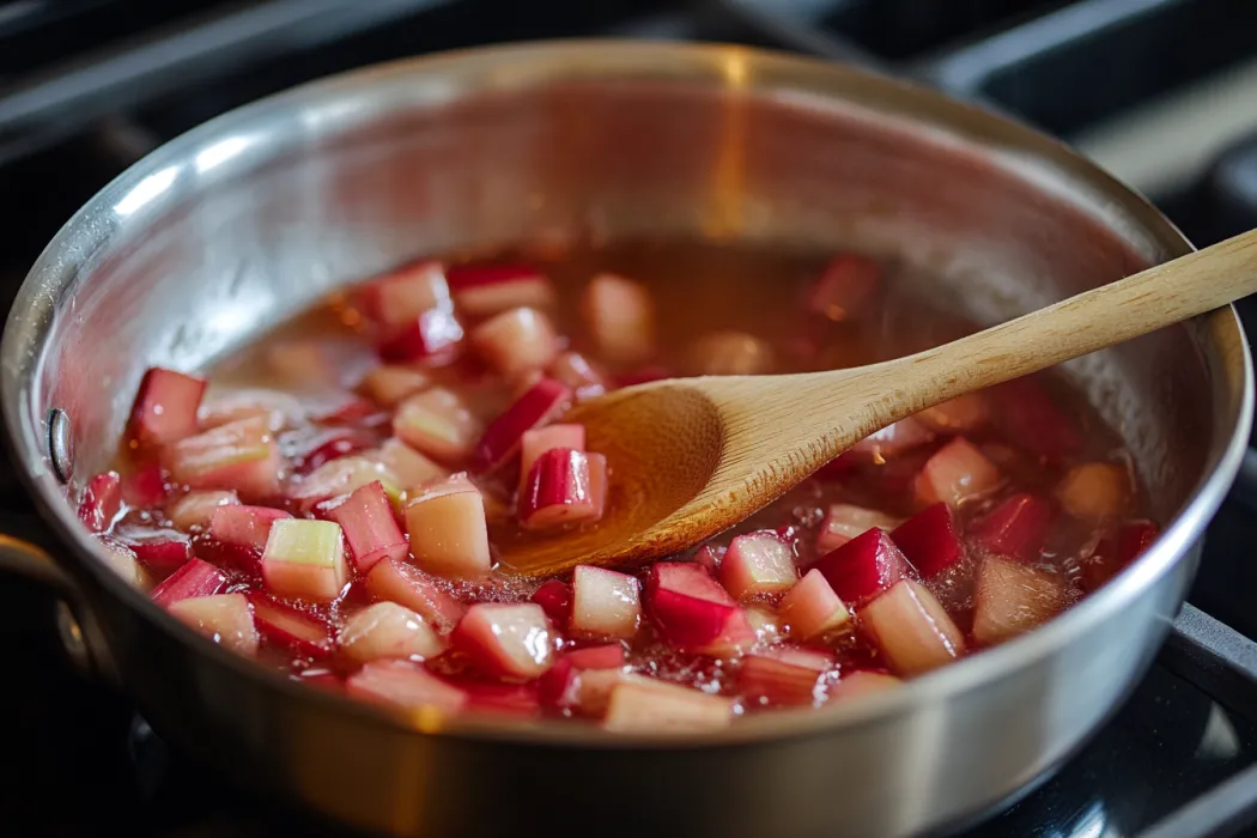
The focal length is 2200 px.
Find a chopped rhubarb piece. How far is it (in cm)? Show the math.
Position in the image: (663, 709)
Endpoints: (607, 708), (732, 711)
Size in pixels = sqrt((732 - 607)^2 + (711 - 708)^2) = 125 px
Physical size: about 2.4 cm
Distance = focal length * physical size / size in pixels = 2200 * 2.4 / 125 = 42.2 cm
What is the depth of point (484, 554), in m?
0.491
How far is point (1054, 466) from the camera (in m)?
0.531
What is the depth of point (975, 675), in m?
0.376
